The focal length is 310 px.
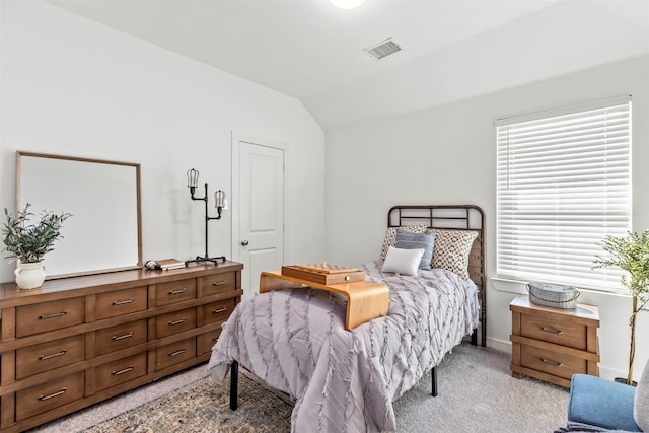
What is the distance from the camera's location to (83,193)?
8.30 feet

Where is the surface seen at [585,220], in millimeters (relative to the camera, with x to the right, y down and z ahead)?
(2219, 34, 2660)

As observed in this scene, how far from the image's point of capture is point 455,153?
3410 millimetres

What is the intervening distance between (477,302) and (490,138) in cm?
165

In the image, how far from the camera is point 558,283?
281 cm

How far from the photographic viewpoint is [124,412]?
2.08 metres

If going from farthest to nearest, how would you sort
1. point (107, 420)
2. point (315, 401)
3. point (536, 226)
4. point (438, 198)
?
1. point (438, 198)
2. point (536, 226)
3. point (107, 420)
4. point (315, 401)

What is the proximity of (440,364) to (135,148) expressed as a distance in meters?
3.35

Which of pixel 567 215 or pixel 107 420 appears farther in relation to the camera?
pixel 567 215

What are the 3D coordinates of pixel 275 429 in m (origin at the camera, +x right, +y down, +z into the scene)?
(-0.30, 1.30, 1.91)

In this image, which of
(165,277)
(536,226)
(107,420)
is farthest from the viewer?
(536,226)

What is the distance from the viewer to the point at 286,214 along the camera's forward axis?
13.7 feet

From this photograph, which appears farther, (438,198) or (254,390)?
(438,198)

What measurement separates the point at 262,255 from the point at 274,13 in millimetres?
2546

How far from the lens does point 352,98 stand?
3926mm

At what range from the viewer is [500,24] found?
2555 mm

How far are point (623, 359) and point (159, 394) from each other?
3.58m

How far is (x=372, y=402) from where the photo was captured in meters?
1.49

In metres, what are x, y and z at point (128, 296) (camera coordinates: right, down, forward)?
(-1.44, 0.59, 2.30)

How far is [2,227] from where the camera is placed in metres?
2.19

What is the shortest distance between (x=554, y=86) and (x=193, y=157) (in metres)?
3.48

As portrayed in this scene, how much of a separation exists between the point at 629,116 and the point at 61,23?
4508mm

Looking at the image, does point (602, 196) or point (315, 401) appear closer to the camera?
point (315, 401)
